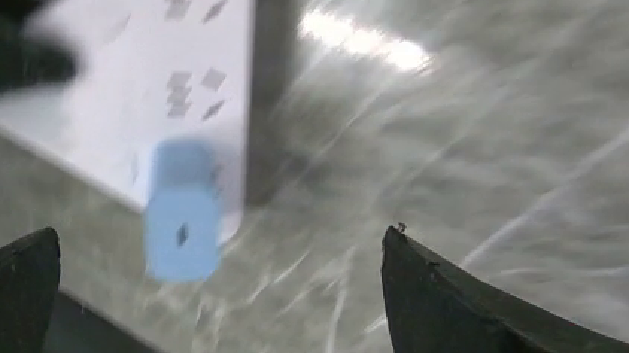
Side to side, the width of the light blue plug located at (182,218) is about 1.1 inches.
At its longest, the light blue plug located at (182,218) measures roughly 2.3 inches.
